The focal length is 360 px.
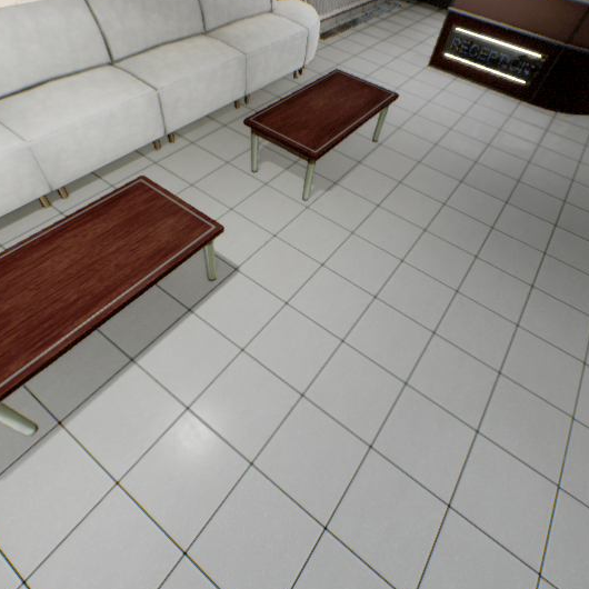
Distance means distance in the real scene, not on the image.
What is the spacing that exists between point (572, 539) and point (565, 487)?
26 cm

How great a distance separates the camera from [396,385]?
7.87ft

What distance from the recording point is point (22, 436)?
6.46 ft

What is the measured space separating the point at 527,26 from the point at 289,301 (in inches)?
203

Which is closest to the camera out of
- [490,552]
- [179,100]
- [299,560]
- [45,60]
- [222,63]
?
[299,560]

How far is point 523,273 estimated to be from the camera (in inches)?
124

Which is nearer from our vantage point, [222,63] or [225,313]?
[225,313]

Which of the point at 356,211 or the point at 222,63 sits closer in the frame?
the point at 356,211

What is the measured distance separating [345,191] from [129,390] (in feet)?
8.54

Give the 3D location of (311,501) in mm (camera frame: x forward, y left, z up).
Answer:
(1953, -91, -1116)

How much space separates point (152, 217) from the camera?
2.31 m

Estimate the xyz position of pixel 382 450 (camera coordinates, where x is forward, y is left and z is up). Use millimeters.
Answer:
(2148, -523, -924)

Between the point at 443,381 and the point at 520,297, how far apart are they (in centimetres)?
115

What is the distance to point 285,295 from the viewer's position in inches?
107

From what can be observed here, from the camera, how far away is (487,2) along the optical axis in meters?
4.73

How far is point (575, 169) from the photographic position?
4260 millimetres

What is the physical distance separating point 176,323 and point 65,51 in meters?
2.57

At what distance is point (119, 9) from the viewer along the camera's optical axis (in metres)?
3.16

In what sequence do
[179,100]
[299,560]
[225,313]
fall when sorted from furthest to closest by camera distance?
[179,100]
[225,313]
[299,560]

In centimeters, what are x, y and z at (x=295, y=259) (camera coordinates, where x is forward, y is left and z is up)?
(294, 0, 30)

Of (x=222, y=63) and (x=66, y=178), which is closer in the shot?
(x=66, y=178)

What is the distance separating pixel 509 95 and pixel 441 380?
4978mm

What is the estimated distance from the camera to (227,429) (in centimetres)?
212
